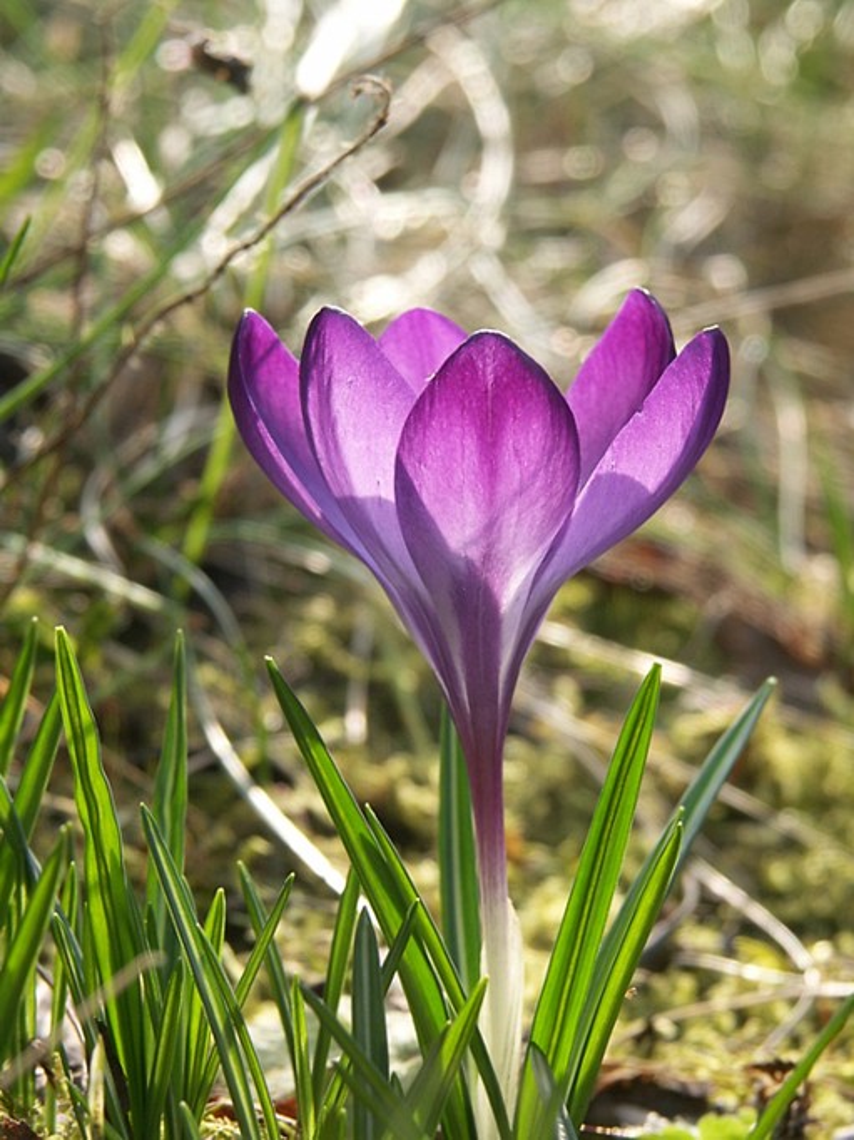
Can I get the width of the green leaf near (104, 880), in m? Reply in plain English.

It measures about 0.004 m.

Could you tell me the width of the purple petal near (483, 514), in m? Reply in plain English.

Just about 0.017 m.

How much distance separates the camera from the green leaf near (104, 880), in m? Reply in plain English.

Estimated at 0.240 m.

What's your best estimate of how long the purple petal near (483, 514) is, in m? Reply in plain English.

0.043 m or so.

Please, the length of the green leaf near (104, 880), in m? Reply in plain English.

Maybe 0.054 m.

